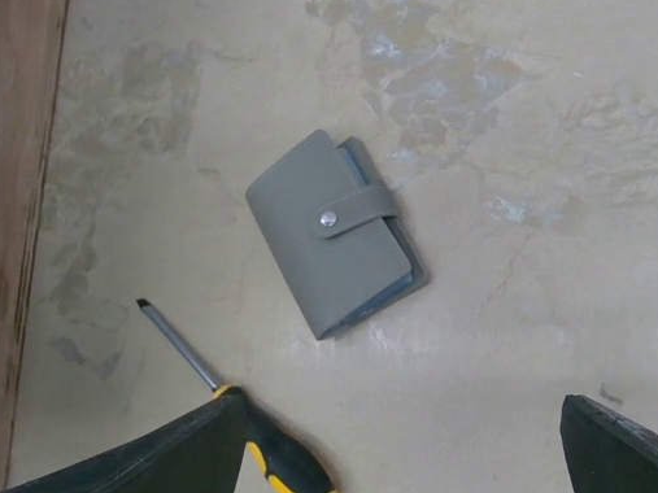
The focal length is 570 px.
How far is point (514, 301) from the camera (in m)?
0.316
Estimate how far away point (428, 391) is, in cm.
33.0
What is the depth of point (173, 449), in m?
0.101
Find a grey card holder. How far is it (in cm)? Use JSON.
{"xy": [322, 204], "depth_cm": 33.2}
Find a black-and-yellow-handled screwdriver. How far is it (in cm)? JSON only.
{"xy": [295, 475], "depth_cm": 32.5}
